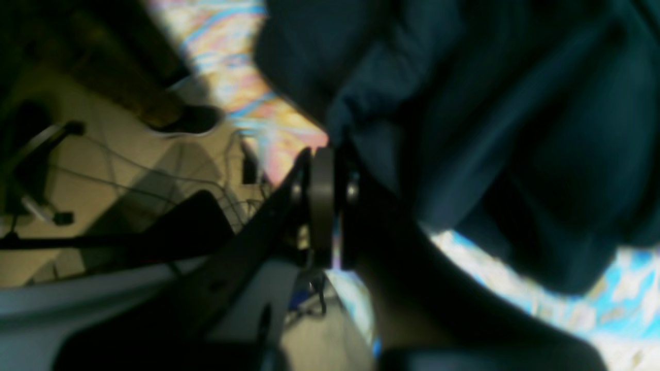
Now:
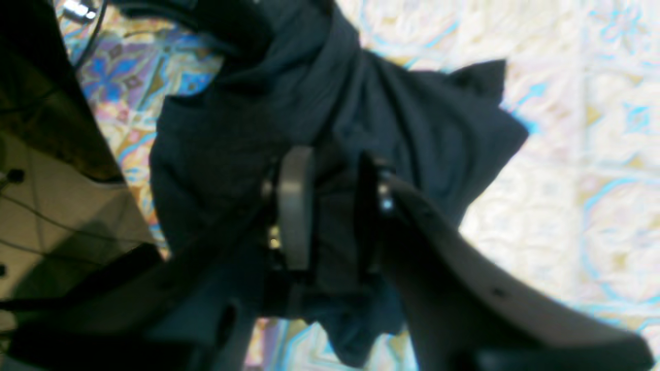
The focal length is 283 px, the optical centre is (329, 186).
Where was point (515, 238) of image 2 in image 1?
out of view
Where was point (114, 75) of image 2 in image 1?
out of view
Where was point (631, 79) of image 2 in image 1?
out of view
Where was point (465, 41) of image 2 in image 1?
out of view
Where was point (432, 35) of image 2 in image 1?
out of view
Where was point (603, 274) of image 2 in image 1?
out of view
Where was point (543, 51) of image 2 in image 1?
out of view
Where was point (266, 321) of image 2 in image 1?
hidden
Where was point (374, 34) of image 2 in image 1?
out of view
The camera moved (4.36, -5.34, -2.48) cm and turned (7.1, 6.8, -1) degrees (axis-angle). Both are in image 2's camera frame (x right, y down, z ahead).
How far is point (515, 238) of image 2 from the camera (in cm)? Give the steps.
In image 1: out of view, so can't triangulate
Estimated depth ≈ 18.7 cm
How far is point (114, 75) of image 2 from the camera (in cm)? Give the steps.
In image 1: out of view, so can't triangulate
Estimated depth ≈ 25.8 cm
